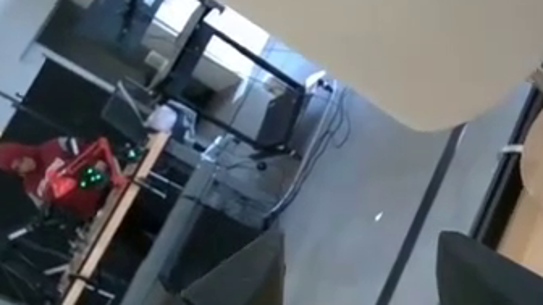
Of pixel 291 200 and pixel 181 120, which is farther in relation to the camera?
pixel 181 120

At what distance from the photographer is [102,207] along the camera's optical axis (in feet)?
10.824

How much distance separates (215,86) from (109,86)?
896mm

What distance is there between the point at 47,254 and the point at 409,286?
2337mm

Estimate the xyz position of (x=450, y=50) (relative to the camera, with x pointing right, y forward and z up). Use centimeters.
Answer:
(9.3, 26.9, 5.3)

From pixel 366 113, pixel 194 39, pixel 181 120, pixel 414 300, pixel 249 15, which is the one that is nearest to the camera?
pixel 249 15

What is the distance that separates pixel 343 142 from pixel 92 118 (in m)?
1.743

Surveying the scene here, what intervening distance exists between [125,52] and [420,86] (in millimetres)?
3778

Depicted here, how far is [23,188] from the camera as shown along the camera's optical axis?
3376mm

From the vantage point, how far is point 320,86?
399.3cm

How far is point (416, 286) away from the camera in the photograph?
78.09 inches

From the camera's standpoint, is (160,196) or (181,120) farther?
(181,120)

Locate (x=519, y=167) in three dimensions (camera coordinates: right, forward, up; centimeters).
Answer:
(22.8, 46.4, -1.3)

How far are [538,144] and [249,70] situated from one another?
403.2 centimetres

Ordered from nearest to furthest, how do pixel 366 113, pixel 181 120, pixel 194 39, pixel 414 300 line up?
pixel 414 300
pixel 366 113
pixel 194 39
pixel 181 120

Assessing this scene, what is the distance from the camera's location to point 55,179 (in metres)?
3.114

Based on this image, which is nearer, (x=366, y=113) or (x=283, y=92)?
(x=366, y=113)

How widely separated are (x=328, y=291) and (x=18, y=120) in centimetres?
242.0

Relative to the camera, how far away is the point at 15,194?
11.015ft

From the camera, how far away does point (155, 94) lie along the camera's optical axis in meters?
3.596

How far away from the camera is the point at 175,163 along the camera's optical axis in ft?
11.484

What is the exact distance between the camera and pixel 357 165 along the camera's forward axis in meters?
2.945

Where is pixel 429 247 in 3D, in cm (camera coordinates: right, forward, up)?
(62.9, 203.4, -38.0)
